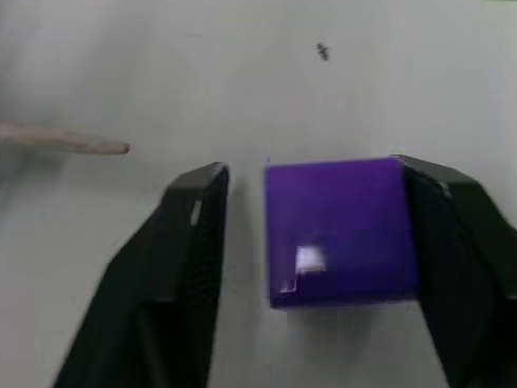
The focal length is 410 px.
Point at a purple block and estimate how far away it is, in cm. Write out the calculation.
Location: (337, 228)
Edges: (336, 162), (346, 304)
Apparent size = √((346 − 336)² + (304 − 162)²) = 142 px
Physical size ≈ 2.8 cm
Distance = focal length × physical size ÷ apparent size = 410 × 2.8 ÷ 142 = 8.1 cm
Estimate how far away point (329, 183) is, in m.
0.09
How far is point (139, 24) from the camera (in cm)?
14.3
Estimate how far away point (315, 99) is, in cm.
12.2
